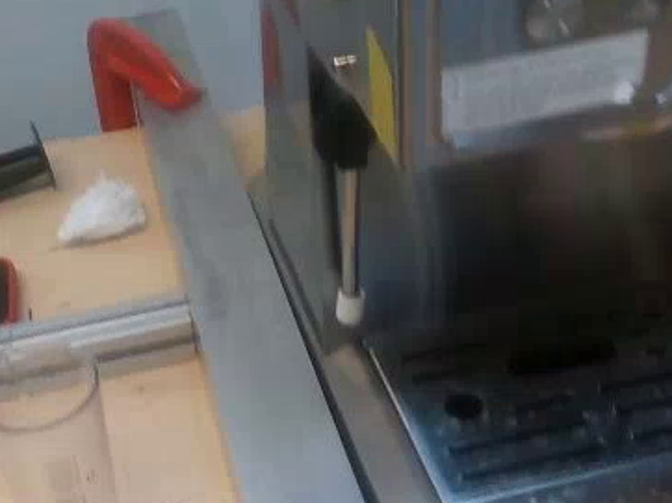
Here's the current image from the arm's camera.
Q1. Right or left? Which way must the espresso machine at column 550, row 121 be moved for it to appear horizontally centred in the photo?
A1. left

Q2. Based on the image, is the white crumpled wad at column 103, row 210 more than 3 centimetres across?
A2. Yes

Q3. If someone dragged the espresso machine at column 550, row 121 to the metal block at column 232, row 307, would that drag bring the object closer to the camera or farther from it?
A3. farther

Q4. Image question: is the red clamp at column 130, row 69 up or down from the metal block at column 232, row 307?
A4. up

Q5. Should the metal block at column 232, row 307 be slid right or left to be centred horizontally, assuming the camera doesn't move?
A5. right

